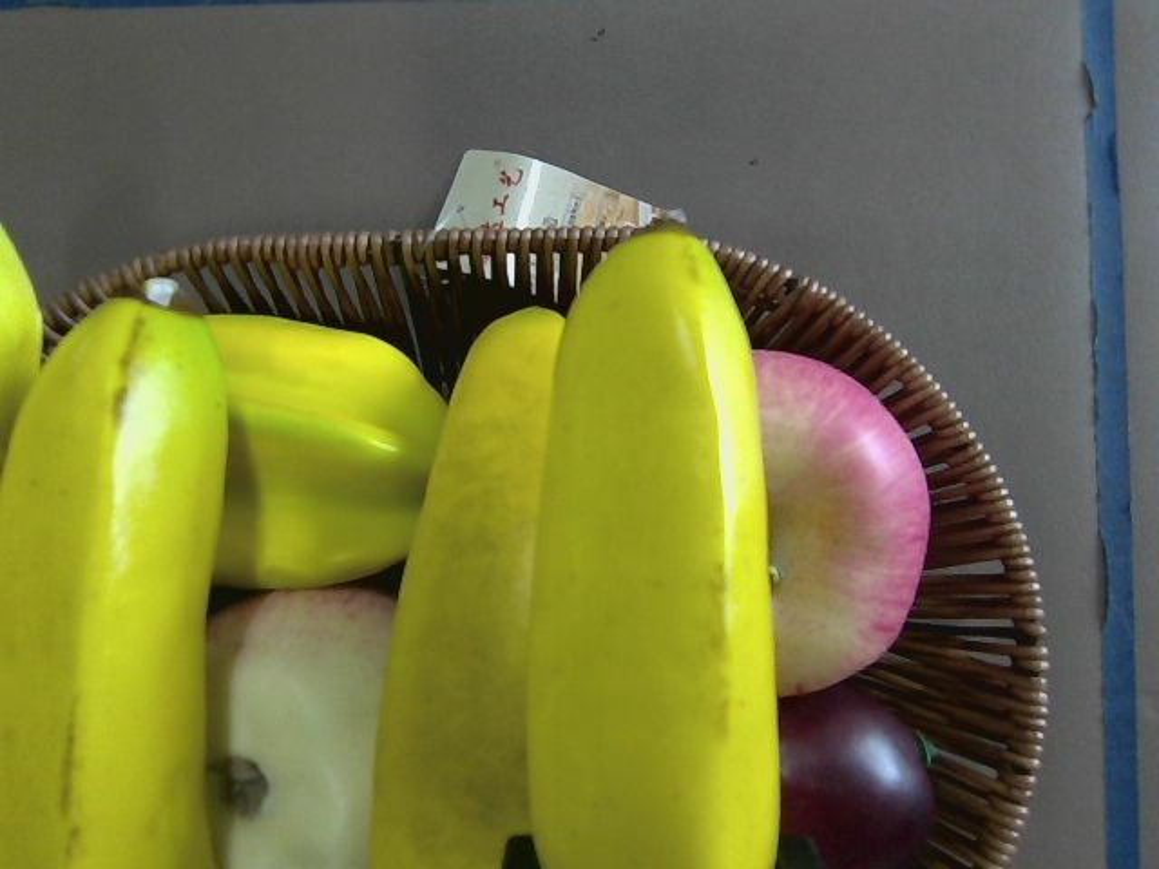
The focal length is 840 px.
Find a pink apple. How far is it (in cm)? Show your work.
Position in the image: (842, 466)
Edge pixels: (837, 369), (859, 669)
Apparent span = √((859 − 837)² + (669 − 369)²) = 301 px
Physical span ≈ 6.7 cm
Distance = focal length × physical span / apparent span = 840 × 6.7 / 301 = 18.7 cm
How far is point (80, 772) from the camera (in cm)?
14.4
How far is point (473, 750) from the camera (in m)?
0.16
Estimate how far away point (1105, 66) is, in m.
0.27
